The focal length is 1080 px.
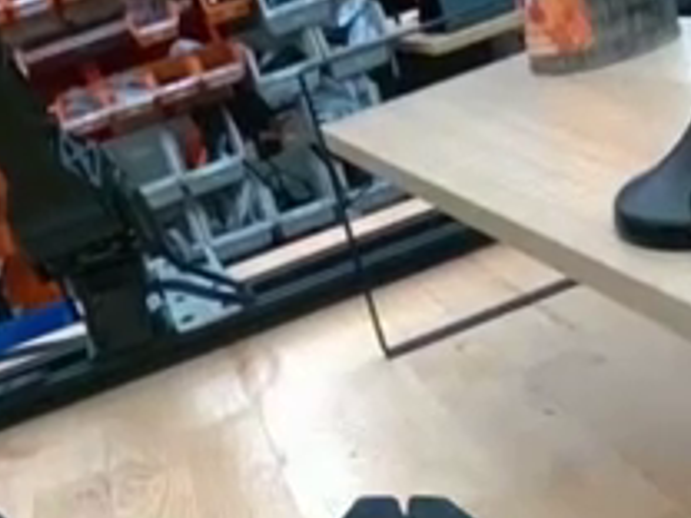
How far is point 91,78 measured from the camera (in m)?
2.39

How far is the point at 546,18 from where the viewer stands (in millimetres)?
553

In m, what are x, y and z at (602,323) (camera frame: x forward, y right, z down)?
(0.618, 0.146, 0.038)

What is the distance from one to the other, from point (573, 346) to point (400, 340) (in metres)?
0.12

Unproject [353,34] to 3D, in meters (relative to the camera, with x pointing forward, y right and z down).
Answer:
(2.359, 0.013, -0.477)

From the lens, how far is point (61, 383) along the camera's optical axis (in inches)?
29.39

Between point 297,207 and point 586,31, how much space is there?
6.414 feet

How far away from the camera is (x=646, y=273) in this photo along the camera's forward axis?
0.29 metres

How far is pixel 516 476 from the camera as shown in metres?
0.49

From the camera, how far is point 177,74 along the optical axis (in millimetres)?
2384

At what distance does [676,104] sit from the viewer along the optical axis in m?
0.44

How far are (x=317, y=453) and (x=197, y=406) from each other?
0.14 metres

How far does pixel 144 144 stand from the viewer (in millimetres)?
2353

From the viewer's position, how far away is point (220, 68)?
234.7 cm

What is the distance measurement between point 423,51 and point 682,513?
6.580 feet

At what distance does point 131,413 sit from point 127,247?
0.386ft

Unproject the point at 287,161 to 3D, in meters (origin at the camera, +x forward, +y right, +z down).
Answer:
(2.438, -0.135, -0.216)

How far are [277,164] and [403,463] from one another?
1.95 m
